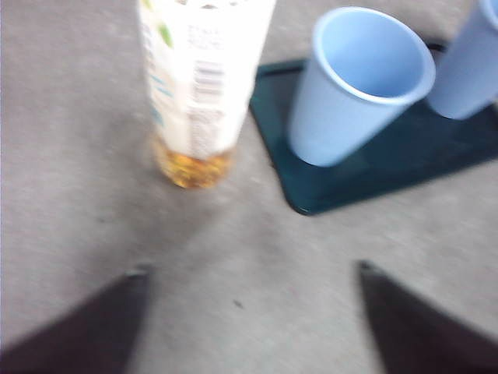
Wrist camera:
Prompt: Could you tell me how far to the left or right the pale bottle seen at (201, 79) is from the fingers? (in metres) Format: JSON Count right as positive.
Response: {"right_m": -0.030}

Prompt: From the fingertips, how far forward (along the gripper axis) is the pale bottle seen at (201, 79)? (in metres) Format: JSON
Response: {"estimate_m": 0.096}

